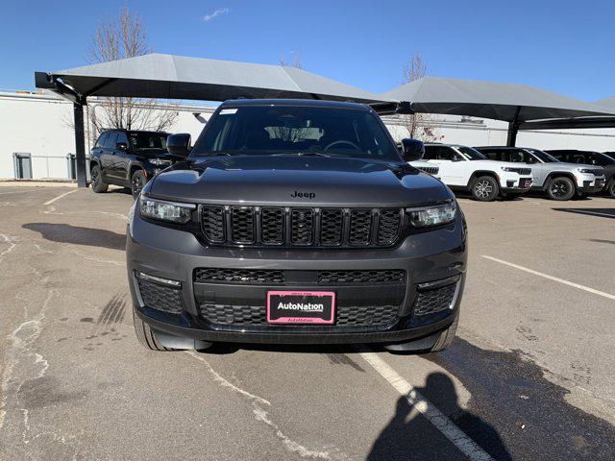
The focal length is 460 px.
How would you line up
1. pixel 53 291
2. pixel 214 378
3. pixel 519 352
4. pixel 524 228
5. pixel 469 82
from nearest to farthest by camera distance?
pixel 214 378, pixel 519 352, pixel 53 291, pixel 524 228, pixel 469 82

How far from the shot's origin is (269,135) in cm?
365

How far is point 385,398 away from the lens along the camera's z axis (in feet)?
8.77

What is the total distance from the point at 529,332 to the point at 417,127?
79.3 feet

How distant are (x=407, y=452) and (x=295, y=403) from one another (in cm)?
69

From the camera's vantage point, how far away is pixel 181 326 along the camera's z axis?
2389mm

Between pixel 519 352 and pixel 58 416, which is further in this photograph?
pixel 519 352

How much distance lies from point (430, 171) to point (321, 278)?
13195mm

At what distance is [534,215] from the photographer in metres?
11.6

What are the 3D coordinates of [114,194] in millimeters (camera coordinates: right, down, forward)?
(-5660, -1059, 13383)

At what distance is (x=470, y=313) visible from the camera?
4.16 meters

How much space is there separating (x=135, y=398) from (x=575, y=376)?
280 centimetres

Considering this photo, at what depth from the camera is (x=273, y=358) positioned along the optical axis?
3.11m

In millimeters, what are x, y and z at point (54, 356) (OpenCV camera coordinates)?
(-1717, 857, 3090)

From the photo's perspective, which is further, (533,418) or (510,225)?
(510,225)

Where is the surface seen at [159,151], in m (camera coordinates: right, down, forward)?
(-3.83, -2.05, 11.77)

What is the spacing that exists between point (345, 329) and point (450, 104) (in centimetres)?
1846

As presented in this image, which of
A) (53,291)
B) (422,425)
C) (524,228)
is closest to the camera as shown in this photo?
(422,425)

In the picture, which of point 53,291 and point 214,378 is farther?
point 53,291

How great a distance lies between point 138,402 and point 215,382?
452 mm

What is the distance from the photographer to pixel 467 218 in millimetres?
10703

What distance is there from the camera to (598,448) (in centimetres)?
226

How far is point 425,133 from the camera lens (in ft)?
88.4
